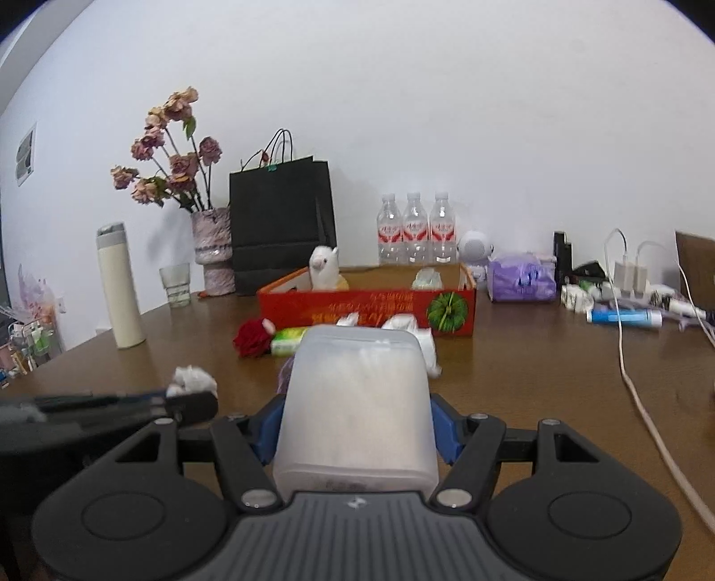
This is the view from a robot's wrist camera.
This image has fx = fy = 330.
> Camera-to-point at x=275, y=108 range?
It's roughly 75 centimeters from the lens.
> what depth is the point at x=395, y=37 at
The point at x=395, y=37 sits about 62 centimeters away.
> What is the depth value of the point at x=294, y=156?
Roughly 79 centimeters from the viewpoint.
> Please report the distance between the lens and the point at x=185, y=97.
52 centimeters or so.
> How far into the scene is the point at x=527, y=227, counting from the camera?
71 centimeters, roughly.
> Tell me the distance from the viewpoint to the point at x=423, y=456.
Looks like 10 centimeters.
